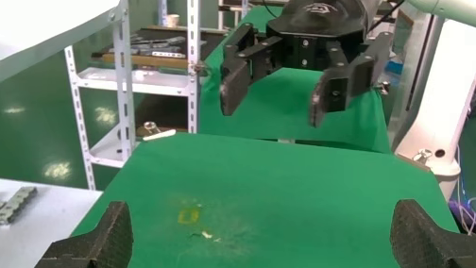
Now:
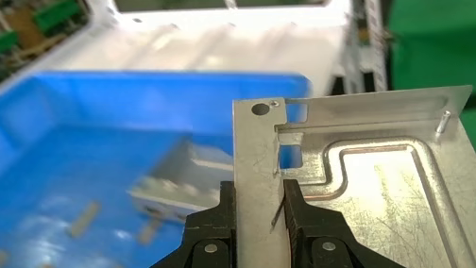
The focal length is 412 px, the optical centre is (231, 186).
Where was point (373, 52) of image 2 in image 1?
[191, 80]
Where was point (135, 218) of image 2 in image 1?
out of view
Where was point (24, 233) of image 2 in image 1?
out of view
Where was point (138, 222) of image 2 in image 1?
out of view
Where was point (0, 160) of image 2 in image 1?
out of view
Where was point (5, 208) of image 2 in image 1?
out of view
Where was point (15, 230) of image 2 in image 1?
out of view
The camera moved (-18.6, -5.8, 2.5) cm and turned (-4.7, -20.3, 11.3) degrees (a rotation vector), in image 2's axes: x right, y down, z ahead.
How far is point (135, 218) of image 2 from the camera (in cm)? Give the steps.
Match in image 1: out of view, so can't triangulate
Depth by eye ≈ 36.9 cm
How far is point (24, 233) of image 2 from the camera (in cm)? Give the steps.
Match in image 1: out of view, so can't triangulate
Depth by eye ≈ 37.7 cm
